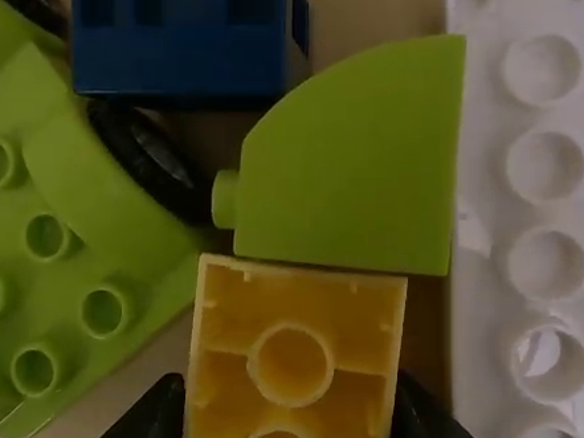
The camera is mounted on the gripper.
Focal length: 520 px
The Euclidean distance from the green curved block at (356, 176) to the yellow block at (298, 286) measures 1.9 cm.
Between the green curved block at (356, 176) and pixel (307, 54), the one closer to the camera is the green curved block at (356, 176).
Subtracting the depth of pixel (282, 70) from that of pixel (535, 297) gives 2.4 cm.
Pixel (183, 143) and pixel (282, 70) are 4.5 cm apart.
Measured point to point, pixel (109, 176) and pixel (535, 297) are 7.6 cm apart.
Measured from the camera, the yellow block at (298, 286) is 7.8 cm away.
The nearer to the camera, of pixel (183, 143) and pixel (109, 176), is pixel (109, 176).
